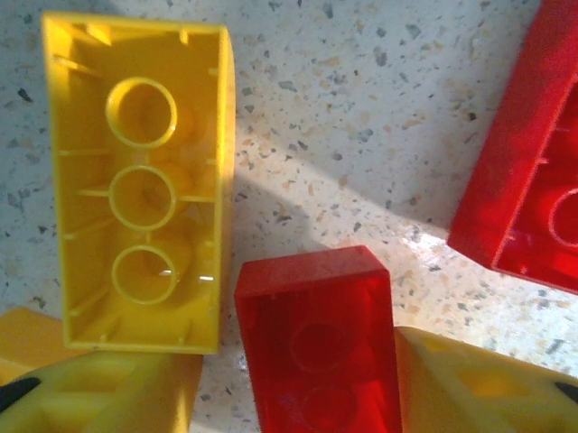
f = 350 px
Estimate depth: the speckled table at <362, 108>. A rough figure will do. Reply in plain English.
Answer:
Relative to the camera, the speckled table at <362, 108> sits at a depth of 87 millimetres.
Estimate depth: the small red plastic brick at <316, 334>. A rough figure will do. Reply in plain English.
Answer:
Relative to the camera, the small red plastic brick at <316, 334> sits at a depth of 76 millimetres.
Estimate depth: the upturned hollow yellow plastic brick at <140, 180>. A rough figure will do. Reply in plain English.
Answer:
Relative to the camera, the upturned hollow yellow plastic brick at <140, 180> sits at a depth of 75 millimetres.
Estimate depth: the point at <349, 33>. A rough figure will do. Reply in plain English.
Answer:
Relative to the camera, the point at <349, 33> sits at a depth of 83 millimetres.
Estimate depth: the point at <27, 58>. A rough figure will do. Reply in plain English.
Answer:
Relative to the camera, the point at <27, 58> sits at a depth of 81 millimetres.
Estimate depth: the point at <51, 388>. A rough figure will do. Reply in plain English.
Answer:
Relative to the camera, the point at <51, 388> sits at a depth of 61 millimetres.
